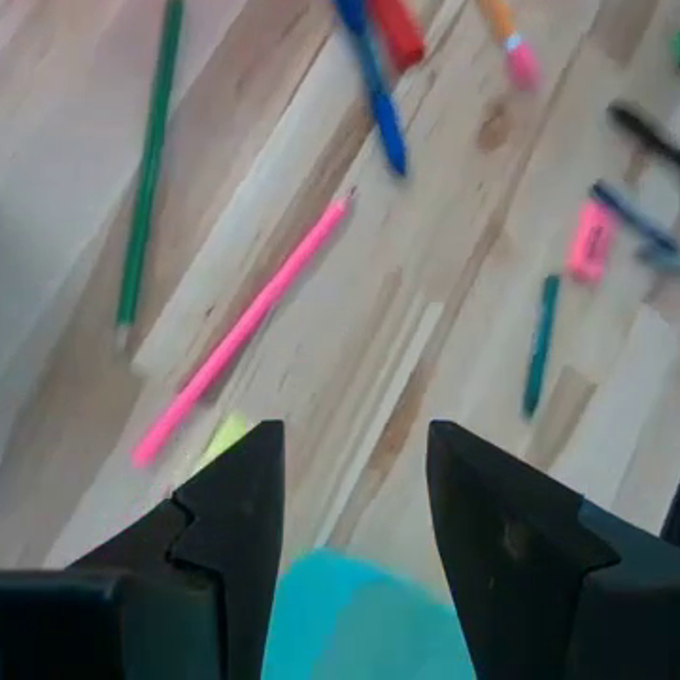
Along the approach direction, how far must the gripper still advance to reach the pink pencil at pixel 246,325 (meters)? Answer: The pink pencil at pixel 246,325: 0.187 m.
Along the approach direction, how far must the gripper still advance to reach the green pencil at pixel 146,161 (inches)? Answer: 7.8 in.
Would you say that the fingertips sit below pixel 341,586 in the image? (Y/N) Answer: N.
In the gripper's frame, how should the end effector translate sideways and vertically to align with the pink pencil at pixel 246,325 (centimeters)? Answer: The sideways and vertical offset from the gripper's axis to the pink pencil at pixel 246,325 is 4.2 cm to the left and 3.7 cm down.
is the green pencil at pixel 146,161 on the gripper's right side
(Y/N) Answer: N
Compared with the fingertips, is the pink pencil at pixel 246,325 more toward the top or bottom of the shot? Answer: The pink pencil at pixel 246,325 is closer to the top edge than the fingertips.
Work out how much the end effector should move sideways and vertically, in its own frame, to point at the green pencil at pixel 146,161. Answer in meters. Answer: It's 0.087 m to the left and 0.039 m up in the gripper's frame.
